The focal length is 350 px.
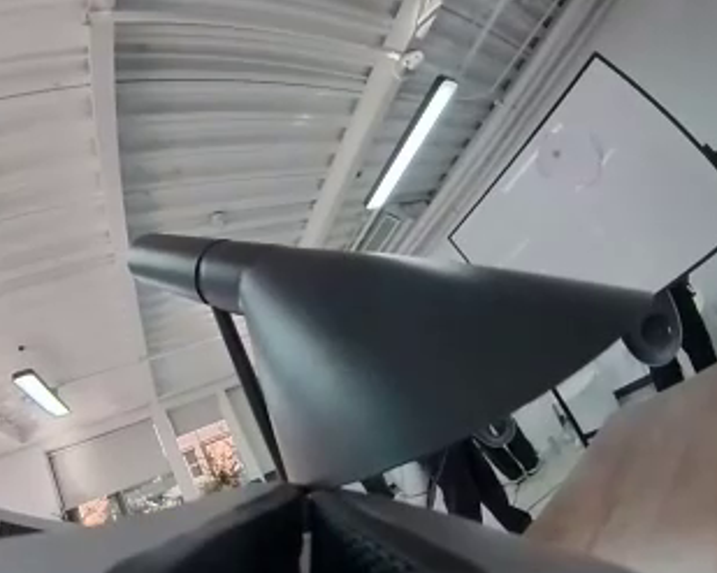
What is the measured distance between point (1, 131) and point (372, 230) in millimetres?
3197

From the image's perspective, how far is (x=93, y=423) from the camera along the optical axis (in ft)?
13.395

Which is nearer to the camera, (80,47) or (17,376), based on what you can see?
(80,47)

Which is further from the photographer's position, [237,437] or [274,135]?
[237,437]

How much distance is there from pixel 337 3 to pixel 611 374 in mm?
3574

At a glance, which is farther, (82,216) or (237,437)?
(237,437)

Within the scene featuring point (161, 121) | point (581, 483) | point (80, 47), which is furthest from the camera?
point (161, 121)

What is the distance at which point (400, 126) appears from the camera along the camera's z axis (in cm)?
287.0

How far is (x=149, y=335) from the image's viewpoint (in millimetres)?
3350

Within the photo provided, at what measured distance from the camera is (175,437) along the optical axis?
440.8 centimetres

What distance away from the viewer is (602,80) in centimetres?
125.2

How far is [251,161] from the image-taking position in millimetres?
2367

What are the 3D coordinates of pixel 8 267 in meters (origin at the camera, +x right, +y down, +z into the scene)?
(-2.359, -0.181, 1.711)

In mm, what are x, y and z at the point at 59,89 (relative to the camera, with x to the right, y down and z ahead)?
(-1406, -1007, 1238)

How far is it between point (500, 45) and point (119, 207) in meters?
3.159

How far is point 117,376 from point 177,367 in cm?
81.8

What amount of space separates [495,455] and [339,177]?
252.1 centimetres

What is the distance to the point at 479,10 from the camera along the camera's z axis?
7.307ft

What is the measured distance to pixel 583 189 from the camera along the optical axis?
4.704 feet

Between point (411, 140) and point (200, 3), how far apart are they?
5.349 ft

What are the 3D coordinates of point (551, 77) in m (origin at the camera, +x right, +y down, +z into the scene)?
(1.672, -1.784, 2.677)

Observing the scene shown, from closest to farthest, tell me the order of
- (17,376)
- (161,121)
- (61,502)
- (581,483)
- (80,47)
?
1. (581,483)
2. (80,47)
3. (161,121)
4. (17,376)
5. (61,502)

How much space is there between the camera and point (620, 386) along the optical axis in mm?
2824
